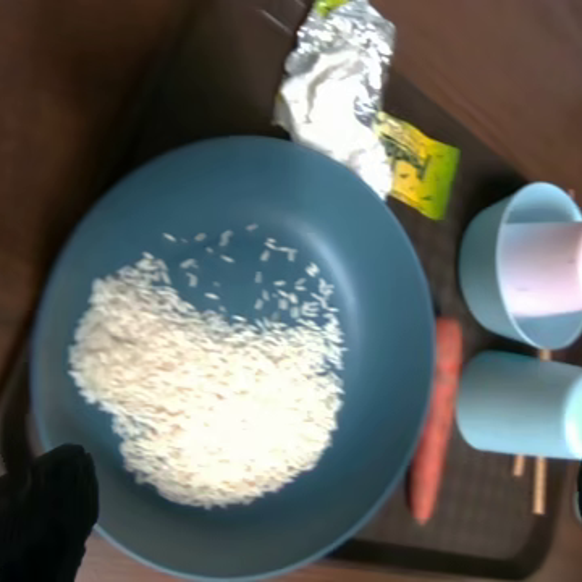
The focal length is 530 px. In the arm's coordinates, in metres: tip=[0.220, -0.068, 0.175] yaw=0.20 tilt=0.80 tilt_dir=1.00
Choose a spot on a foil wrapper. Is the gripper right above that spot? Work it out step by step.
Foil wrapper: at (338, 62)
Where the gripper would land: (107, 391)
Offset right in the picture ≈ 0.099 m
Offset up in the picture ≈ 0.172 m
Picture right, in the arm's axes = (cos(yaw), sin(yaw)) = (cos(0.20), sin(0.20)) = (0.980, 0.199)
Picture up, in the arm's axes = (-sin(yaw), cos(yaw)) = (-0.199, 0.980)
Move = offset right × picture right + offset up × picture up = 0.099 × (0.980, 0.199) + 0.172 × (-0.199, 0.980) = (0.063, 0.188) m
Goal = tip + move = (0.220, -0.068) + (0.063, 0.188) = (0.283, 0.120) m
Distance to move = √(0.063² + 0.188²) = 0.198 m
Lined up (within 0.02 m)? 0.198 ≥ 0.02, so no
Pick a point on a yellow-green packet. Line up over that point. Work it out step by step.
Yellow-green packet: at (424, 159)
Where the gripper would land: (107, 391)
Offset right in the picture ≈ 0.186 m
Offset up in the picture ≈ 0.143 m
Picture right, in the arm's axes = (cos(yaw), sin(yaw)) = (cos(0.20), sin(0.20)) = (0.980, 0.199)
Picture up, in the arm's axes = (-sin(yaw), cos(yaw)) = (-0.199, 0.980)
Move = offset right × picture right + offset up × picture up = 0.186 × (0.980, 0.199) + 0.143 × (-0.199, 0.980) = (0.154, 0.177) m
Goal = tip + move = (0.220, -0.068) + (0.154, 0.177) = (0.374, 0.109) m
Distance to move = √(0.154² + 0.177²) = 0.235 m
Lined up to begin with (within 0.02 m)? 0.235 ≥ 0.02, so no
